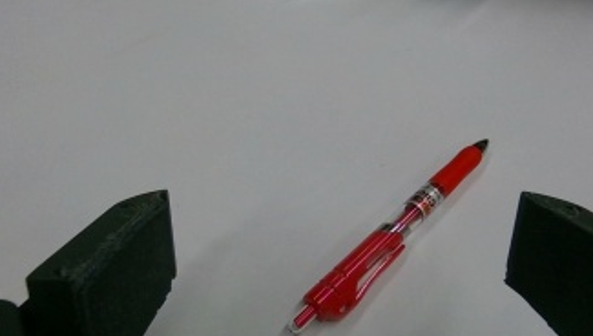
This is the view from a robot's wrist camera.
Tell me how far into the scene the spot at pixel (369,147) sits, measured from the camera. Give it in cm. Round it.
22 centimetres

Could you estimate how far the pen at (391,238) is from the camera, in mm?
173 millimetres

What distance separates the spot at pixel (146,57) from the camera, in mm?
284 millimetres

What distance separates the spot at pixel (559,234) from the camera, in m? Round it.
0.08 metres

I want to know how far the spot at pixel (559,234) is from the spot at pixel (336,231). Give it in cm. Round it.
11 centimetres

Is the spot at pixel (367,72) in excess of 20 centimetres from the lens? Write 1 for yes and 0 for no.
1

